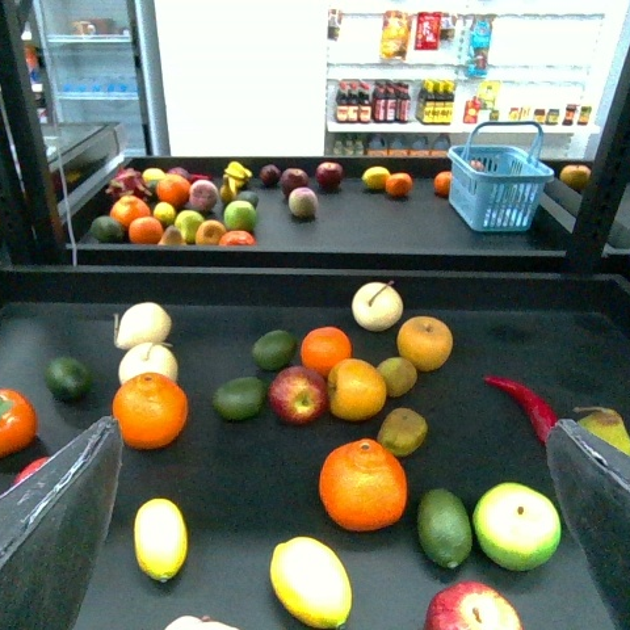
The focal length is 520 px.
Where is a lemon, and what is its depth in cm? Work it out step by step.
Pixel: (313, 580)
Edges: (271, 583), (349, 583)
Apparent size = 349 - 271 = 78 px
Real size: about 7.7 cm
Distance from the camera = focal length * real size / apparent size = 520 * 7.7 / 78 = 51.3 cm
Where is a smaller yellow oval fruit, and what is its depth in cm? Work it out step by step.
Pixel: (159, 538)
Edges: (160, 498), (160, 582)
Apparent size = 582 - 498 = 84 px
Real size: about 8.4 cm
Distance from the camera = focal length * real size / apparent size = 520 * 8.4 / 84 = 52.0 cm
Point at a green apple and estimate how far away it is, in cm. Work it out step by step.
Pixel: (517, 526)
Edges: (493, 561), (539, 492)
Apparent size = sqrt((539 - 493)^2 + (561 - 492)^2) = 83 px
Real size: about 8.7 cm
Distance from the camera = focal length * real size / apparent size = 520 * 8.7 / 83 = 54.5 cm
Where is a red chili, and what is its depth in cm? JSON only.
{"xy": [524, 400], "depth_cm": 73.4}
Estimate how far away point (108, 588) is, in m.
0.528
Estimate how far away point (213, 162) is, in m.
1.674
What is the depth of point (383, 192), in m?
1.556
